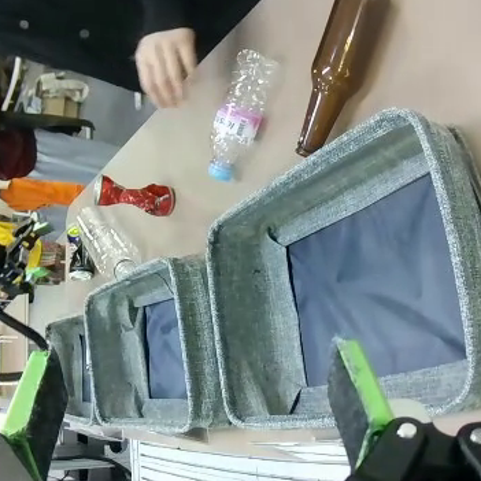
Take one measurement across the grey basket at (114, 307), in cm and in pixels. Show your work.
True size ≈ 22.7 cm
Edges: (139, 268), (163, 432)
Size in the image = √((163 − 139)² + (432 − 268)²) = 166 px
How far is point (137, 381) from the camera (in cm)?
82.0
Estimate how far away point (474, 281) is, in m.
0.289
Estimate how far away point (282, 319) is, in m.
0.541
